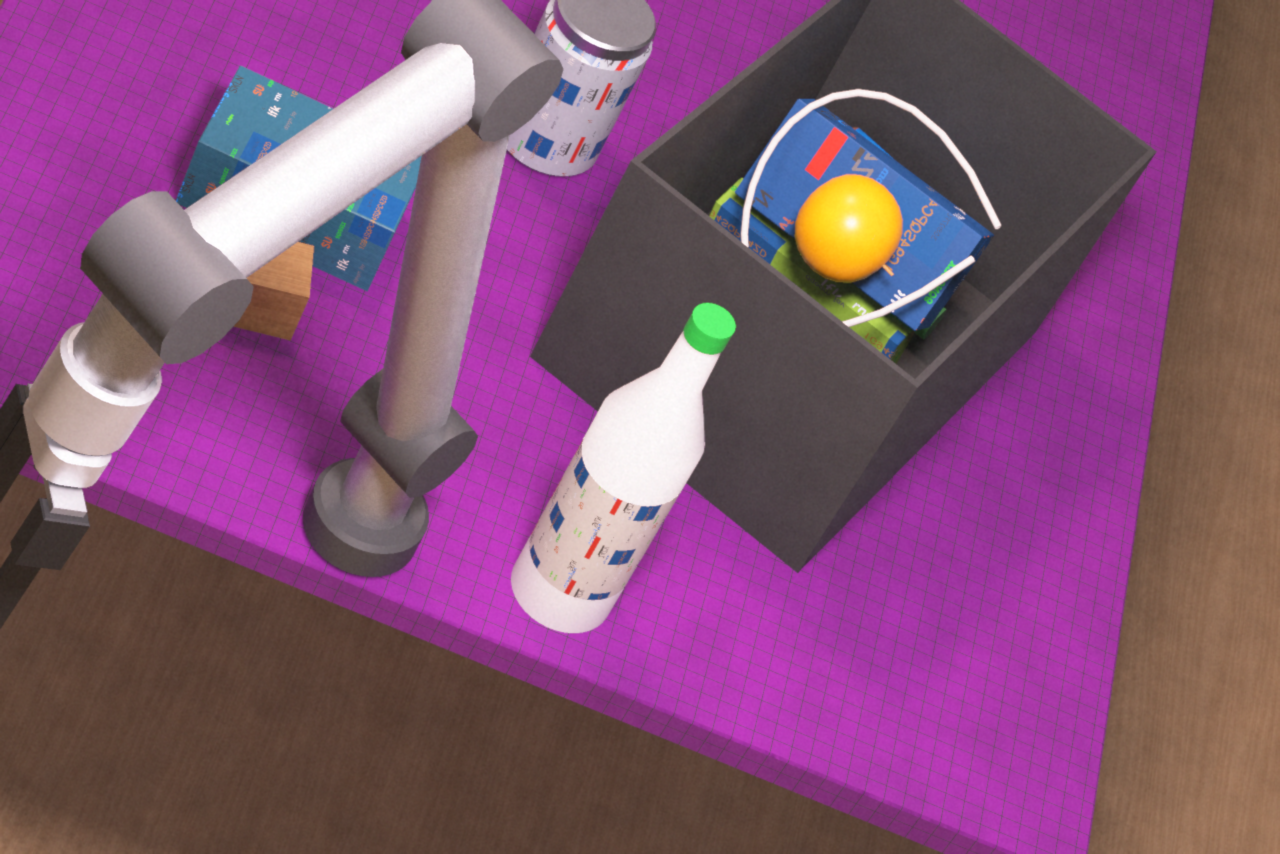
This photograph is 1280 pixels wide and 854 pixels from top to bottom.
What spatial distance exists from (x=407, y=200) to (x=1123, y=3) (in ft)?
2.859

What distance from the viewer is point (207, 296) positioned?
190.1cm

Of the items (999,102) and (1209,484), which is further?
(1209,484)

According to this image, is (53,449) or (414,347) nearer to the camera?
(53,449)

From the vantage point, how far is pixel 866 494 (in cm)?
266.8

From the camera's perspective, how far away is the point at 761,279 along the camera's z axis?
8.250ft

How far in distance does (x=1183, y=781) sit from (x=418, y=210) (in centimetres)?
187.5

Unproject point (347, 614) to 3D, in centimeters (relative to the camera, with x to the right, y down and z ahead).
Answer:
(-29.3, 18.8, 357.0)

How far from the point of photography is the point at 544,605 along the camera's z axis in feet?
8.231

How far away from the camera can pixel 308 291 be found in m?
2.576

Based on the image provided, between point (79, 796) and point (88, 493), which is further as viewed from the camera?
point (79, 796)

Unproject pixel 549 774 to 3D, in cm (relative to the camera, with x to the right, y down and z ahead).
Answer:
(-9.0, 34.4, 353.3)

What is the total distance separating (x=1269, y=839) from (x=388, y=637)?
0.987m

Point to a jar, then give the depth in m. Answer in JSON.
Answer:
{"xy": [589, 81], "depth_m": 2.732}

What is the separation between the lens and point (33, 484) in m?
3.533

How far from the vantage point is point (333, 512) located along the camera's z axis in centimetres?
247.2

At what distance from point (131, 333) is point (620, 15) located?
34.95 inches

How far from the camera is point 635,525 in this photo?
2436 mm
